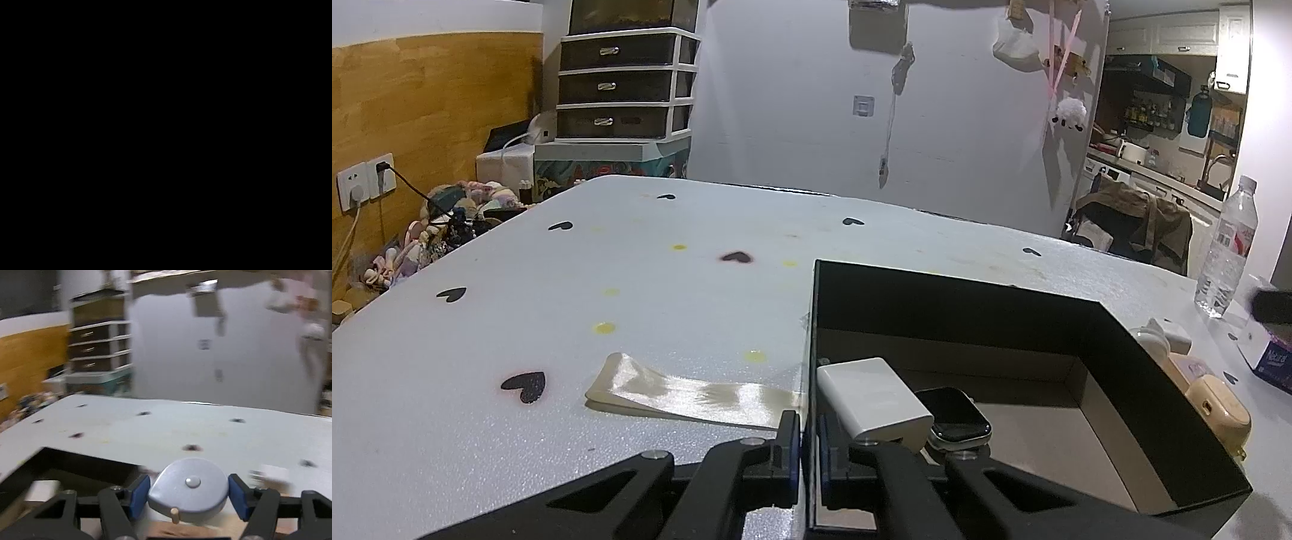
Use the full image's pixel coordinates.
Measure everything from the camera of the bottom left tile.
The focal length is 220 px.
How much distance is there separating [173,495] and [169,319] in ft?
3.857

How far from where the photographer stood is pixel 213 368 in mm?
1157

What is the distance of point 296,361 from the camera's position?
0.956 m

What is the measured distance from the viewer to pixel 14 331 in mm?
1041

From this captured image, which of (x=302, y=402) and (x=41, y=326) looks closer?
(x=302, y=402)

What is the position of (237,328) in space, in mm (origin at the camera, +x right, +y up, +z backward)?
(356, 400, -1033)

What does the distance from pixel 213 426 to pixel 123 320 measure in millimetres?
969

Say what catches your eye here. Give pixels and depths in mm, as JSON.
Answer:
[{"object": "round pale-blue tape measure", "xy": [189, 492], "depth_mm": 112}, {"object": "open black cardboard box", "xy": [89, 465], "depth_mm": 298}]

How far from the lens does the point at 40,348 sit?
1240mm

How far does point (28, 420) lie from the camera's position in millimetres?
626

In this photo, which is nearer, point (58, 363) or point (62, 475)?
point (62, 475)

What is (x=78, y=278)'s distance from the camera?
50.20 inches

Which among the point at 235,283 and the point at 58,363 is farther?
the point at 58,363

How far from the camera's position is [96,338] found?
3.706 ft

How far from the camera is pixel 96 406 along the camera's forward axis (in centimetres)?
68.7

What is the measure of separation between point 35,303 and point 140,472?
151.9 cm

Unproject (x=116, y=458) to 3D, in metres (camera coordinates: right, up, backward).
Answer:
(-0.096, -0.100, -0.407)

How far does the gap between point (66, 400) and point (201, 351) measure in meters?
0.732
